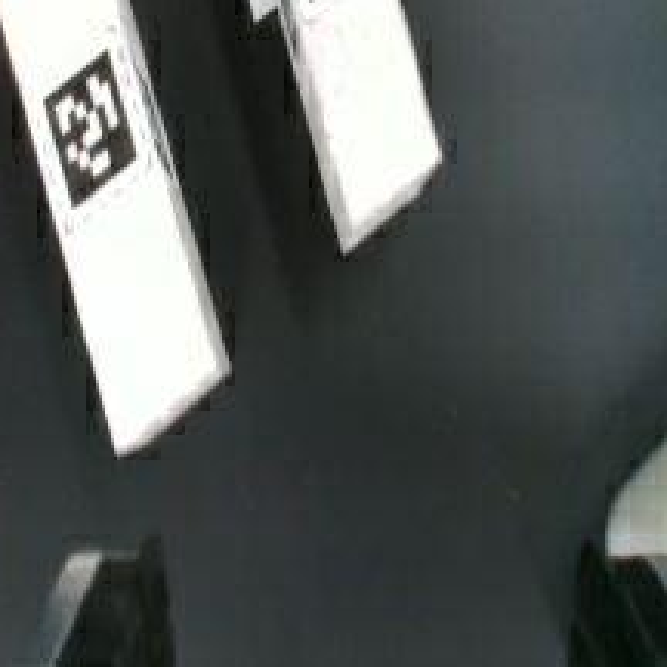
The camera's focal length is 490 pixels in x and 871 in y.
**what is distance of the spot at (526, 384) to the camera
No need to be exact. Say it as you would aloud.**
seven inches

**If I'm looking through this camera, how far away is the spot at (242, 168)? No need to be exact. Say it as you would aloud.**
seven inches

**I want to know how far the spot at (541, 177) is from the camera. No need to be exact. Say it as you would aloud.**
seven inches

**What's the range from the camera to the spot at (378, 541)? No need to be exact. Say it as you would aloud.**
seven inches

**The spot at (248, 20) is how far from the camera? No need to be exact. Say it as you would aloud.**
seven inches

